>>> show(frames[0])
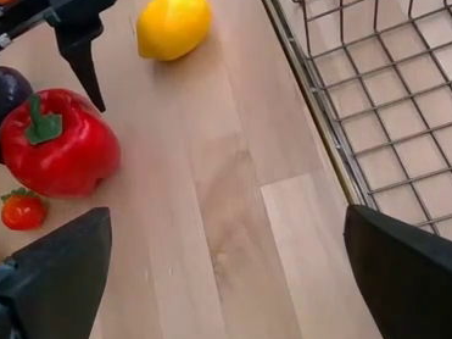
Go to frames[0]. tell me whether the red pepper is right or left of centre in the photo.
left

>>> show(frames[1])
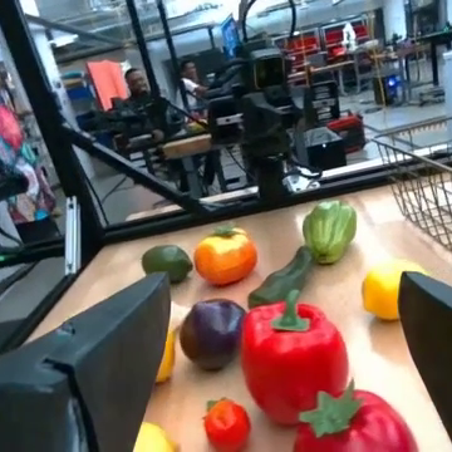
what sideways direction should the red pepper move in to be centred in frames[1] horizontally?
left

